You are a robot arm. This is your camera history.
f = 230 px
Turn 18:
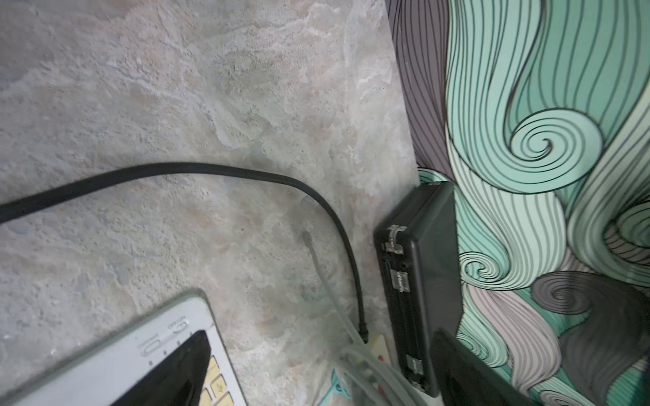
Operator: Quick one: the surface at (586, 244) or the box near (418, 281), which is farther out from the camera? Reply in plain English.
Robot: The surface at (586, 244) is more distant.
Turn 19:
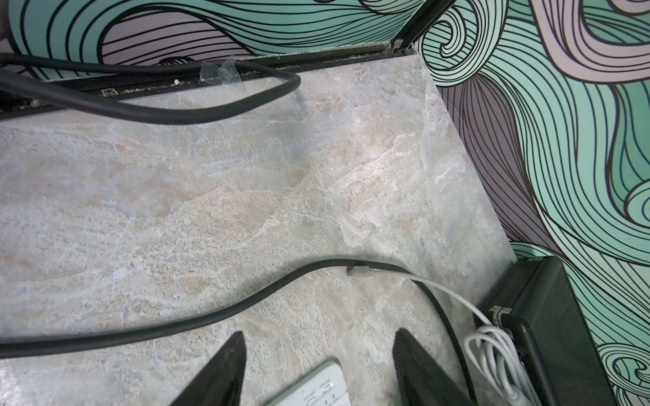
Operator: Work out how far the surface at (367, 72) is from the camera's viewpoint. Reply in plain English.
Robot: 33.2 centimetres or so.
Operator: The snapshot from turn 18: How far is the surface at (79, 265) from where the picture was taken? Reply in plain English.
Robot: About 12.2 centimetres from the camera.
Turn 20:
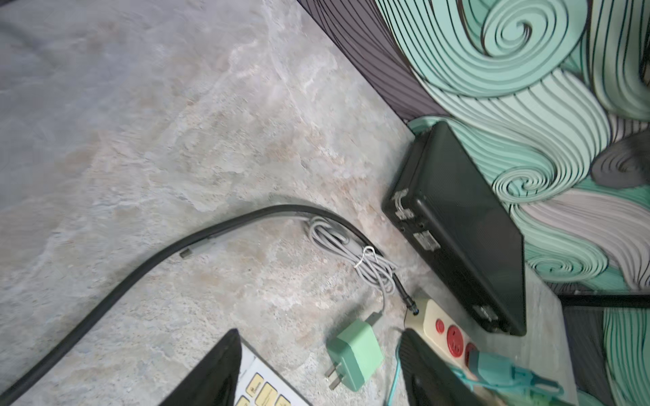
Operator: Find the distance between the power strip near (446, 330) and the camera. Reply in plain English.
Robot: 30.2 centimetres, roughly.
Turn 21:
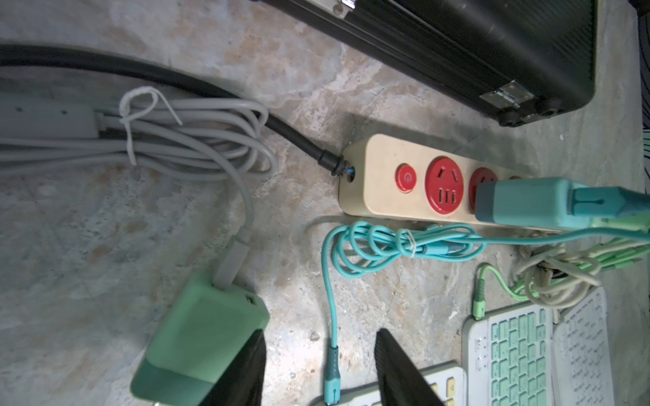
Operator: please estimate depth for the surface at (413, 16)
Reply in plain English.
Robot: The surface at (413, 16) sits about 12.6 centimetres away.
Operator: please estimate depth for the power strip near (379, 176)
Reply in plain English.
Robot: Roughly 13.7 centimetres.
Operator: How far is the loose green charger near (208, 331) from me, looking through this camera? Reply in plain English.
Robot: The depth is 9.7 centimetres.
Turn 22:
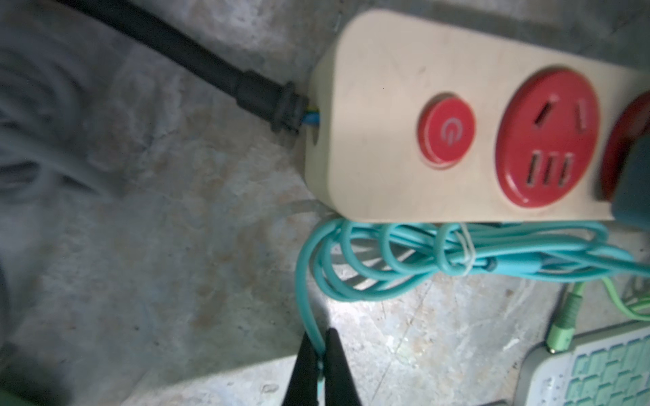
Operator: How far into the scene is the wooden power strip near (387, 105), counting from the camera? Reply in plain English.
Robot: The depth is 5.7 centimetres.
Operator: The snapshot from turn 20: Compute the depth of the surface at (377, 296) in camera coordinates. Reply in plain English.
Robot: Depth: 28.9 centimetres.
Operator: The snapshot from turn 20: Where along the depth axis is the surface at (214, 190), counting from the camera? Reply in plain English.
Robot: Roughly 21.3 centimetres.
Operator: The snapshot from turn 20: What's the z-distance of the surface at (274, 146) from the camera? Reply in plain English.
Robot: The camera is 26.2 centimetres from the surface at (274, 146).
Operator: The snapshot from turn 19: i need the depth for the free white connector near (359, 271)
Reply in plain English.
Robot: I'd say 24.9 centimetres.
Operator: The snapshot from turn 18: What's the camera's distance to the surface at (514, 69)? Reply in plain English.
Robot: 33.8 centimetres or so.
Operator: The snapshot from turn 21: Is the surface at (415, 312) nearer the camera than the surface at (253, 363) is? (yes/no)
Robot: no
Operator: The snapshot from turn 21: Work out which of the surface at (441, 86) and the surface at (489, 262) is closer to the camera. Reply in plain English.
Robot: It looks like the surface at (441, 86) is nearer.
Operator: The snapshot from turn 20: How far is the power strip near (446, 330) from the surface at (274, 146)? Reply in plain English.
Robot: Roughly 31.2 centimetres in a straight line.
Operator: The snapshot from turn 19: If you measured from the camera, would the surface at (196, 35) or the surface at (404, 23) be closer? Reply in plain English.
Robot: The surface at (196, 35) is closest.
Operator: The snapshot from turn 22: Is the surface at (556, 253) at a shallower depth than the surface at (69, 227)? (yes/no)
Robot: no
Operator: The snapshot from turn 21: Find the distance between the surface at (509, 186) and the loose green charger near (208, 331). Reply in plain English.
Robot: roughly 18.3 centimetres
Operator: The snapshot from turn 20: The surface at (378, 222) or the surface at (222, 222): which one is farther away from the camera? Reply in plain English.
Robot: I'd go with the surface at (378, 222).
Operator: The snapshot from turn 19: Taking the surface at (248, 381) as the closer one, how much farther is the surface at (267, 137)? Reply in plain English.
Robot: Roughly 5.4 centimetres.
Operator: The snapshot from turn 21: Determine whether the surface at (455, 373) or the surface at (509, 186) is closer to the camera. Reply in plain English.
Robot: It looks like the surface at (509, 186) is nearer.
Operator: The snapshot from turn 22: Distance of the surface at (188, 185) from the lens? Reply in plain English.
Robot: The camera is 7.3 centimetres from the surface at (188, 185).
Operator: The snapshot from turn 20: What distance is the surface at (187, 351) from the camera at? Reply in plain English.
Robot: 17.1 centimetres or so.
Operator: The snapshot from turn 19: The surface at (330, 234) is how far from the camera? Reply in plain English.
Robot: Close to 24.3 centimetres.
